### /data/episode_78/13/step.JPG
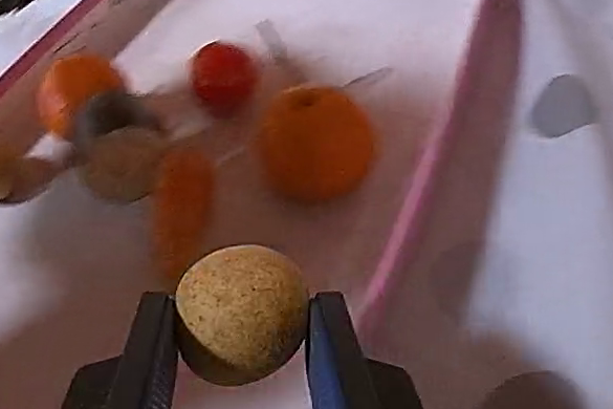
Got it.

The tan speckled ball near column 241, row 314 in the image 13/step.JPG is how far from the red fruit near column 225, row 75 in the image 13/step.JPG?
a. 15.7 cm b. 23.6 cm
a
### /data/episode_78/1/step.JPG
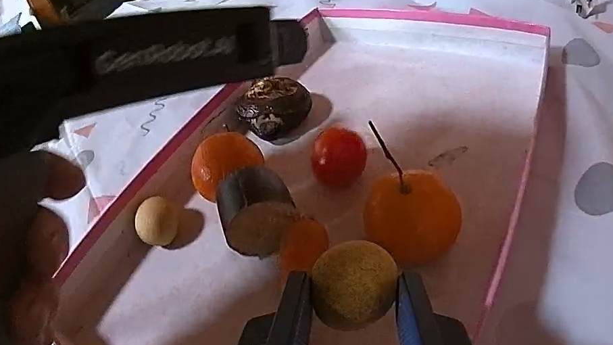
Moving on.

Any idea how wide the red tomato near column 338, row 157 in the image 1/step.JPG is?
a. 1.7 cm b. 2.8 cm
b
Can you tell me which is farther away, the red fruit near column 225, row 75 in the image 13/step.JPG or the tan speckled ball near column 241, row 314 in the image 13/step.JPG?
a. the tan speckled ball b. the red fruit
b
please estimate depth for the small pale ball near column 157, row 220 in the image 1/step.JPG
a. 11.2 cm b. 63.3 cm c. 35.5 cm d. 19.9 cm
d
